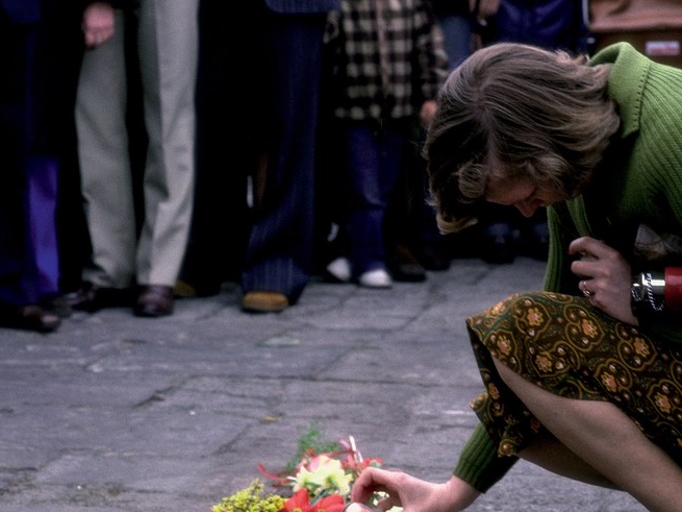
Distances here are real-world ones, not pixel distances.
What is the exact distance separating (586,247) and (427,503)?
503 millimetres

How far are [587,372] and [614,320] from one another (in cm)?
11

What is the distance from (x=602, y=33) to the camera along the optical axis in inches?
274

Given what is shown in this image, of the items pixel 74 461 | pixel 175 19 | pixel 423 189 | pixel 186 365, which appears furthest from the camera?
pixel 423 189

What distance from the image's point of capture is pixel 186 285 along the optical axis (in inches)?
273

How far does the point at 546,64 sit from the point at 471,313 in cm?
368

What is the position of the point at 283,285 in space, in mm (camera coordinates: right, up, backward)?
(-206, -105, -6555)

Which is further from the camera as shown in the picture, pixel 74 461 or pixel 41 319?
pixel 41 319

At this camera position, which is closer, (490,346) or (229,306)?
(490,346)

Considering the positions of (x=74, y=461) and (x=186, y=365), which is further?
(x=186, y=365)

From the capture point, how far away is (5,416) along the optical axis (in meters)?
4.71

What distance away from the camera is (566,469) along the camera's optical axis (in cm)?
304

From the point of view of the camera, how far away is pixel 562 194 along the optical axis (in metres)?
2.80

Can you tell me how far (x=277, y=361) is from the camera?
5.52 meters

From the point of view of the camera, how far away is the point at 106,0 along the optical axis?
245 inches

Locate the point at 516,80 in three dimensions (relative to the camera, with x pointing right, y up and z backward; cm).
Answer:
(27, 27, -276)

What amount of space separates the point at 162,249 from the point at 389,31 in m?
1.31

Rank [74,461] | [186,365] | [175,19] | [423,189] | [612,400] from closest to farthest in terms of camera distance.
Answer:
1. [612,400]
2. [74,461]
3. [186,365]
4. [175,19]
5. [423,189]

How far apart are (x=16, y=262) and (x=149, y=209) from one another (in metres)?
0.68

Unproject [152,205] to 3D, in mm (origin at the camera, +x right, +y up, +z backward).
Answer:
(-678, 181, -6581)

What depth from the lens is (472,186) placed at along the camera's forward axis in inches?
109

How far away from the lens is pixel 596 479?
3.03 m

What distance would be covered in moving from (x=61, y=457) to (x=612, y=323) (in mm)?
1787
